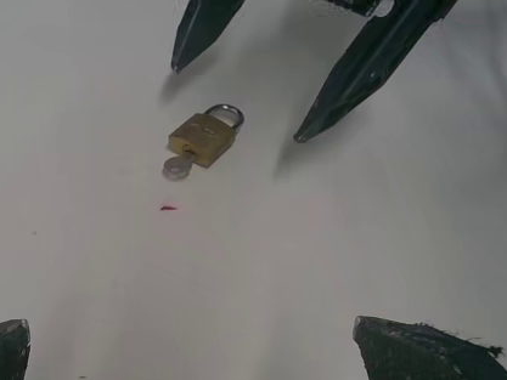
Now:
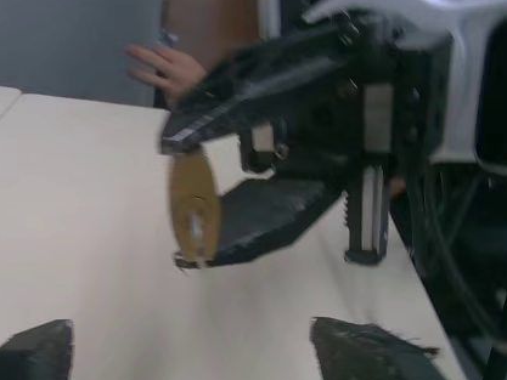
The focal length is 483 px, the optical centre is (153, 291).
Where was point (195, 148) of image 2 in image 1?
moved
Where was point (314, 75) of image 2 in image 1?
out of view
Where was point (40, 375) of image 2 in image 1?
on the gripper
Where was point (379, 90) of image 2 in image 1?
out of view
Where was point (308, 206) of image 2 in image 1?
moved
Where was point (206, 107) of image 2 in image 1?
moved
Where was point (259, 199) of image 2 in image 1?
moved
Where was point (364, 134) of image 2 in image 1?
out of view
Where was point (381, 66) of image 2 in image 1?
out of view
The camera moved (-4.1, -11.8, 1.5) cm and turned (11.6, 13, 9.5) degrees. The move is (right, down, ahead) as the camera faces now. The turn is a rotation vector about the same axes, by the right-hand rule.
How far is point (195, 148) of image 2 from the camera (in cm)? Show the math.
In image 1: it moved, so can't triangulate
Depth ≈ 11.9 cm
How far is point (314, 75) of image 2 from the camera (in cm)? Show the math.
In image 1: out of view, so can't triangulate
Depth ≈ 13.2 cm
